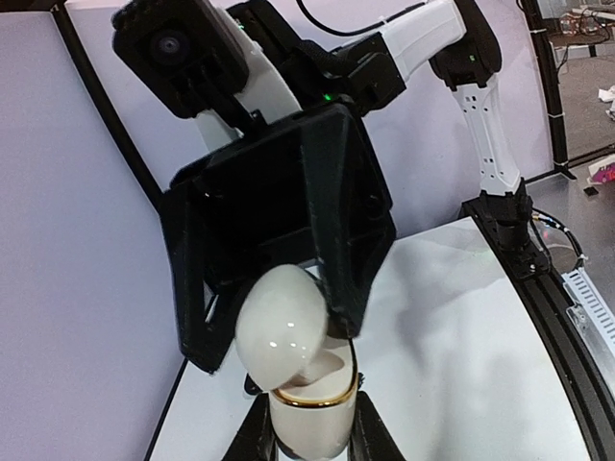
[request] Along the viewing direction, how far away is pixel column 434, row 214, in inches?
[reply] around 31.0 inches
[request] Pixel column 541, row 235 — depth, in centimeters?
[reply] around 53.2 centimeters
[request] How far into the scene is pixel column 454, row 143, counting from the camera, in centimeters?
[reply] around 69.3 centimeters
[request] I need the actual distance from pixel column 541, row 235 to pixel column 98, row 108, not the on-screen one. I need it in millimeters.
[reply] around 1048 millimeters
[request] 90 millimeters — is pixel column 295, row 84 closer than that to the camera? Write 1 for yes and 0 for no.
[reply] 0
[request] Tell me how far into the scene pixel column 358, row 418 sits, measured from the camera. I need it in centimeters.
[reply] around 7.4 centimeters
